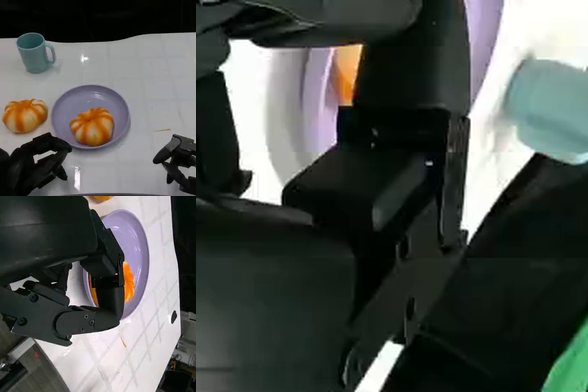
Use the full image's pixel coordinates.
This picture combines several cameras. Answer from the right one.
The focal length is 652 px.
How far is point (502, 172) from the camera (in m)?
0.65
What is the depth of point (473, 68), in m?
0.45
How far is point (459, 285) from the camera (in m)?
1.02
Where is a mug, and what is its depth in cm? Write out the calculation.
Location: (571, 114)
Edge pixels: (554, 159), (577, 68)
Size in pixels = √((577 - 554)² + (159 - 68)²) = 94 px
Actual size ≈ 8.3 cm
Depth = focal length · actual size / size in pixels = 652 · 8.3 / 94 = 57.6 cm
